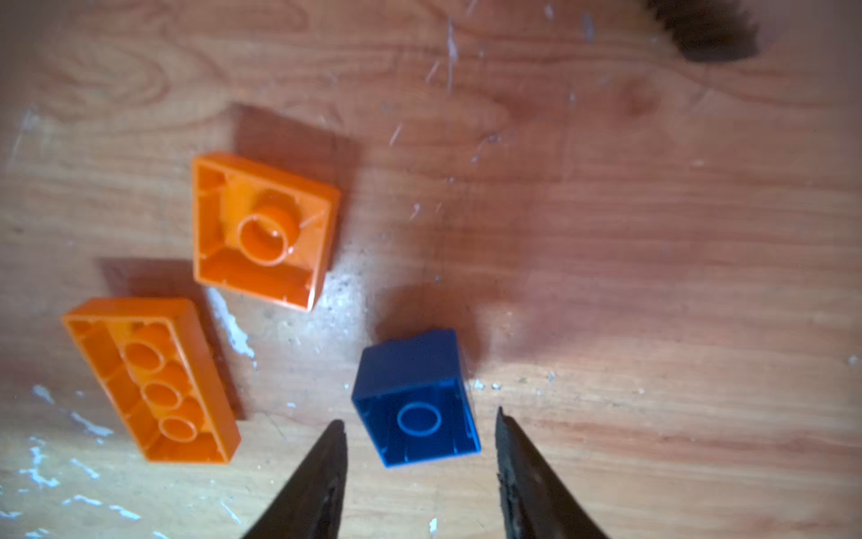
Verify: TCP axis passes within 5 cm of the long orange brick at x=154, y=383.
no

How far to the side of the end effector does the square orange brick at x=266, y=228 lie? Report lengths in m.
That's 0.043 m to the left.

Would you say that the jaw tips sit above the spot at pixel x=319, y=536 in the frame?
Yes.

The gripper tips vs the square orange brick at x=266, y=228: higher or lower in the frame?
In the frame, the gripper tips appear lower than the square orange brick at x=266, y=228.

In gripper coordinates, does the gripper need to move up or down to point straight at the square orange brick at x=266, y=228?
Go up.

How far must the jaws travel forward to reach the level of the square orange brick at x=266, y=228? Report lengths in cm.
1.4 cm.

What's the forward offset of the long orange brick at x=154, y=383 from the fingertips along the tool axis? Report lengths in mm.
The long orange brick at x=154, y=383 is 12 mm ahead.

